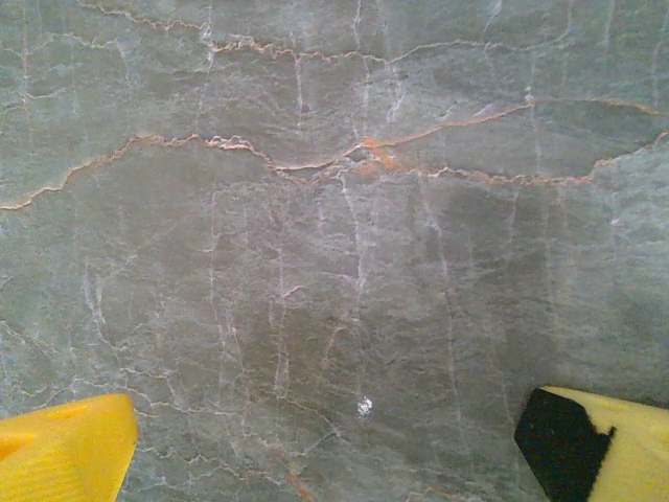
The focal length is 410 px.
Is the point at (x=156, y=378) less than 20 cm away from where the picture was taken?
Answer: yes
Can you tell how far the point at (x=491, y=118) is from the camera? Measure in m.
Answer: ~0.091 m
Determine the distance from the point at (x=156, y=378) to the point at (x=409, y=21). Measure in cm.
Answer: ~12.1 cm
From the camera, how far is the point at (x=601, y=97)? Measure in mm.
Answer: ~84 mm
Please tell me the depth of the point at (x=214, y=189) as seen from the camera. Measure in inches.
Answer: ~4.6 in
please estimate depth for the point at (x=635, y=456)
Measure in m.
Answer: ~0.064 m
